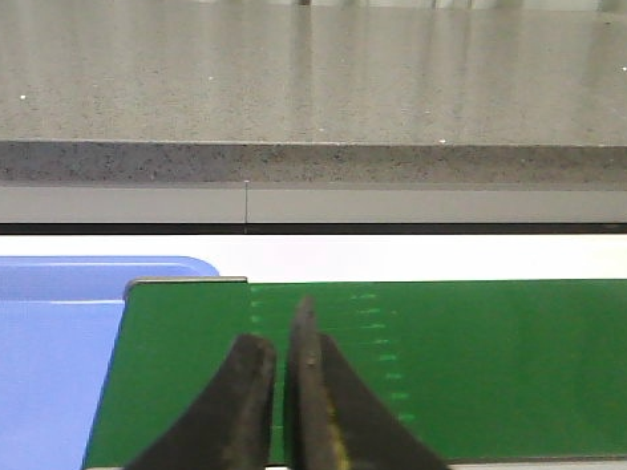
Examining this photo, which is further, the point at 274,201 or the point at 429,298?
the point at 274,201

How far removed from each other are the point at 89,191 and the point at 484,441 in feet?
1.340

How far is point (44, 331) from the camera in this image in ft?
1.558

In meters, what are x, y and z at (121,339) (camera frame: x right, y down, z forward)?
(-0.112, 0.061, 0.377)

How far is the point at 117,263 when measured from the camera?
502 mm

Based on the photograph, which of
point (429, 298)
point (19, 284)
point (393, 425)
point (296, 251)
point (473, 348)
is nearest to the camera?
point (393, 425)

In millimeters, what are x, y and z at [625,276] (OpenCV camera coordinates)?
(271, 36, 585)

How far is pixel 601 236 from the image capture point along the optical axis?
2.120 feet

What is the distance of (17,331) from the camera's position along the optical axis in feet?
1.553

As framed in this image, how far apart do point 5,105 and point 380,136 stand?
0.364 m

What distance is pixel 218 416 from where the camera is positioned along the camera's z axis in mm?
86

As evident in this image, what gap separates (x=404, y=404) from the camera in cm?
34.5

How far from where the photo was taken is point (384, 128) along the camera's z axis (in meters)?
0.628

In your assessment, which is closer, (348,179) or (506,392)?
(506,392)

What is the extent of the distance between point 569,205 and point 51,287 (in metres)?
0.473

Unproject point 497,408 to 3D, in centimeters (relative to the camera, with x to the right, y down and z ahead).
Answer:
(9.5, 9.0, 34.5)

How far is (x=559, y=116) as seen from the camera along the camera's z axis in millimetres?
681

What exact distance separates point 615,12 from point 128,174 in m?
0.970

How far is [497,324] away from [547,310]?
40 mm

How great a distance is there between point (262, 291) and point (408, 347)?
0.102 metres

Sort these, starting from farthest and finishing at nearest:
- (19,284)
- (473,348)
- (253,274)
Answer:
(253,274) → (19,284) → (473,348)

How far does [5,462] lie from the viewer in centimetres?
37.3

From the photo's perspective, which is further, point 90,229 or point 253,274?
point 90,229
